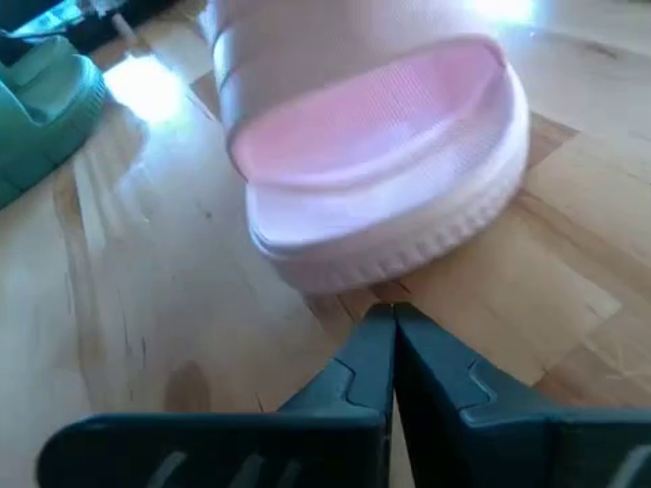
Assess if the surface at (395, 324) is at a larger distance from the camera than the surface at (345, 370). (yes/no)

Yes

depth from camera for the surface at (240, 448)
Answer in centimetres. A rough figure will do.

4 centimeters

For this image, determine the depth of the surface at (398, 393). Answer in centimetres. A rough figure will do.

9 centimeters

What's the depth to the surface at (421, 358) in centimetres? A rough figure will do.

7 centimeters

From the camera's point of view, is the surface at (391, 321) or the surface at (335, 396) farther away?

The surface at (391, 321)

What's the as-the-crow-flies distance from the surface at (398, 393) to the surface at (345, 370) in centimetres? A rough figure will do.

3 centimeters

